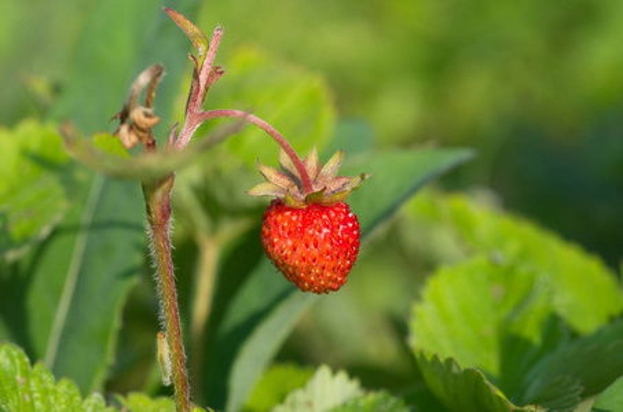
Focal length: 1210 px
How much does the wild strawberry measure along its longest side, in mm?
17
How much does the strawberry calyx measure along its longest side, in mm?
16
How wide is the wild strawberry from the gripper's point of view, in mm?
12
Need depth of the wild strawberry from the camera. Measure in mm.
156
